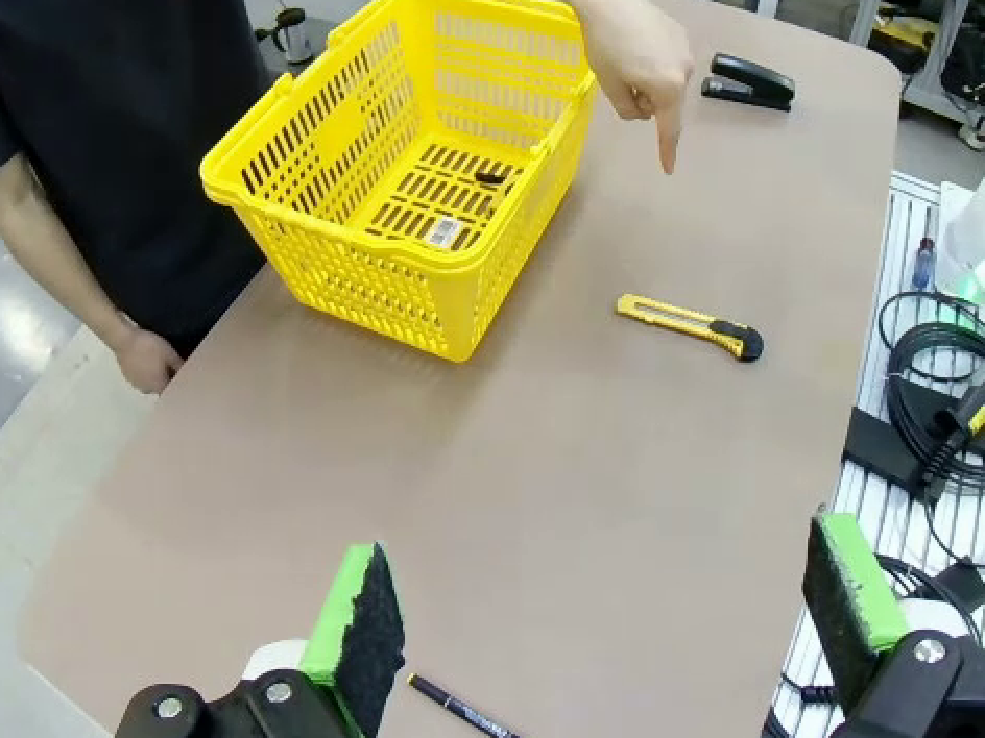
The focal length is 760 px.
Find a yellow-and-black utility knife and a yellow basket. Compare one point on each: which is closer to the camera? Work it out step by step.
Yellow-and-black utility knife: pixel (737, 338), depth ≈ 69.4 cm
Yellow basket: pixel (399, 176), depth ≈ 81.6 cm
Comparison: 69.4 < 81.6
Answer: yellow-and-black utility knife
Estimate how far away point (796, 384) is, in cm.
67.8
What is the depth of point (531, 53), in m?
0.744
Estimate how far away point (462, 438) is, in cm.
63.7
